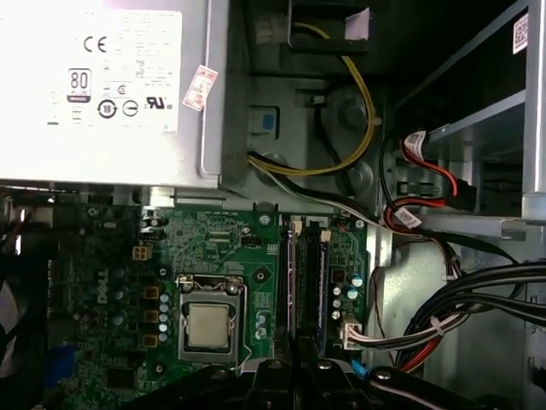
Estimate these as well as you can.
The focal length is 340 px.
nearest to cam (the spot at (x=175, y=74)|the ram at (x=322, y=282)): the spot at (x=175, y=74)
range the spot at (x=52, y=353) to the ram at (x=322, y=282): 8.1 inches
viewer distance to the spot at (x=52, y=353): 9.8 inches
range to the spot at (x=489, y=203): 10.4 inches
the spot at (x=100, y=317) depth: 10.2 inches
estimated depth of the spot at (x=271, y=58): 9.3 inches
